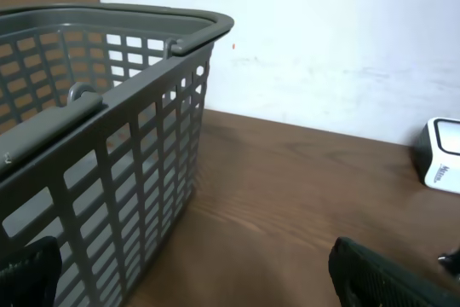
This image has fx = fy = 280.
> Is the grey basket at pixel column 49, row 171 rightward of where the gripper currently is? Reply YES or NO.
NO
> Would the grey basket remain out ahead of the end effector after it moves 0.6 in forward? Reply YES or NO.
YES
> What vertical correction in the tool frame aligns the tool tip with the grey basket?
Up 0.5 in
